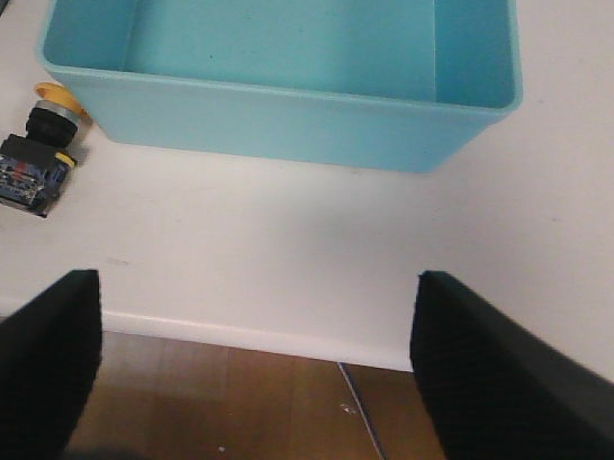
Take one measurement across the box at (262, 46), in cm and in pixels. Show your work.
Physical size ~ 24.0 cm
Edge pixels: (38, 46), (516, 46)
Apparent size = 516 - 38 = 478 px
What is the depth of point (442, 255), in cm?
35.1
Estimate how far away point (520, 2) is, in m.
0.418
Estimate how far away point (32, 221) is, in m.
0.354
